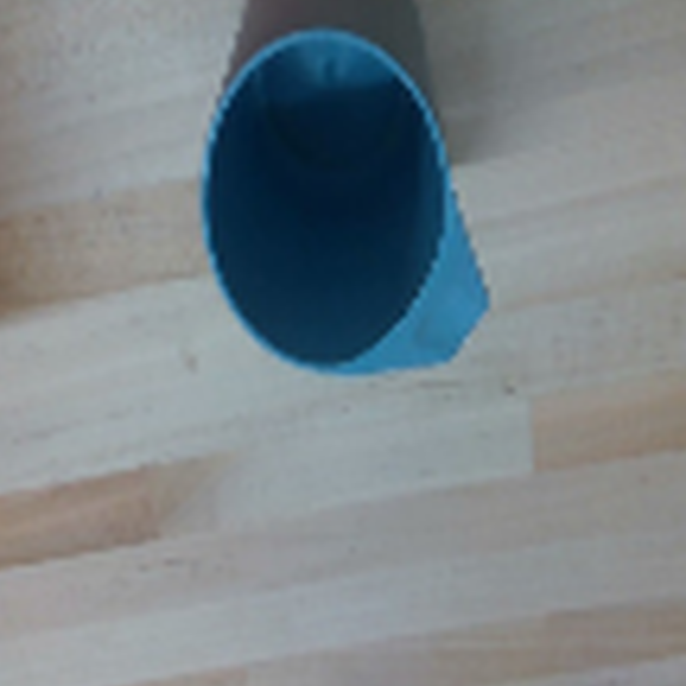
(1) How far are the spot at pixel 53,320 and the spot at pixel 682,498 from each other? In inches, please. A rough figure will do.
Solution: 12 inches.
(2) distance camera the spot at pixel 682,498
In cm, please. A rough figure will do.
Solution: 38 centimetres.
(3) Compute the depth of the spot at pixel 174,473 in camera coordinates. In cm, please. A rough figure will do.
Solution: 38 centimetres.
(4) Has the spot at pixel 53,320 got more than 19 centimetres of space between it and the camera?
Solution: Yes.
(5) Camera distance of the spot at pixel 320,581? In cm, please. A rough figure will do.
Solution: 40 centimetres.
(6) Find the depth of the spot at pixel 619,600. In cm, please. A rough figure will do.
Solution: 41 centimetres.
